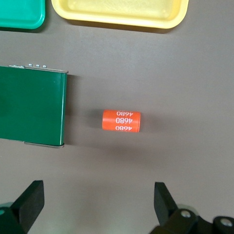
(1) In this image, is the orange cylinder at (122,121) less than 40 centimetres from the tips of the fingers? True or false?
Solution: true
